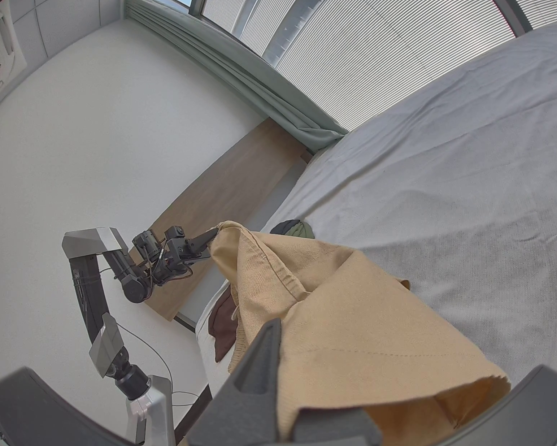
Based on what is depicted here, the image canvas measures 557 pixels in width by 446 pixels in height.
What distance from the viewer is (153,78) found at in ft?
3.358

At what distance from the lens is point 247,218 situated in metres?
1.133

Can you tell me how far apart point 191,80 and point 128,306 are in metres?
1.602

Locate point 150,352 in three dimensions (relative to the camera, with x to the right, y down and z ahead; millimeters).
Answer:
(-692, 693, 762)

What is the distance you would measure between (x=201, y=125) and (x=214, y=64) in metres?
0.516

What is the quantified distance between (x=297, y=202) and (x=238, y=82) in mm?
1026

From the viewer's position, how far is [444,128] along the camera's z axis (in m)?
0.352

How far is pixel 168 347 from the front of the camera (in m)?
0.801

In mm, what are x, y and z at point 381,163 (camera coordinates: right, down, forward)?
(317, -182, 514)

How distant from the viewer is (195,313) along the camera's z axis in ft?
3.013

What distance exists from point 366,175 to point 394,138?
190mm

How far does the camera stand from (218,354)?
18.56 inches

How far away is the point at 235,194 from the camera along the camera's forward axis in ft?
3.657

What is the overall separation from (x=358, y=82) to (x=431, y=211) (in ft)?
3.497

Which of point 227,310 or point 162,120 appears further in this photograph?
point 162,120

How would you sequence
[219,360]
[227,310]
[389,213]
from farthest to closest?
1. [227,310]
2. [219,360]
3. [389,213]

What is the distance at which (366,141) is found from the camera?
75.2 centimetres

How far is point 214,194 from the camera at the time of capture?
1061mm

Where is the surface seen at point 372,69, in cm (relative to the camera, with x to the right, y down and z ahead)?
(53.2, -87.3, 80.0)

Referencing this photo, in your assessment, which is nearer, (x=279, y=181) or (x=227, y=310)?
(x=227, y=310)

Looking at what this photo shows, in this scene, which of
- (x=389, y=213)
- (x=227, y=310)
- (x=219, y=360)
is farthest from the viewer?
(x=227, y=310)

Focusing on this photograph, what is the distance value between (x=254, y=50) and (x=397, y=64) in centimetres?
95.8

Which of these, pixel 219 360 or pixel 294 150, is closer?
pixel 219 360
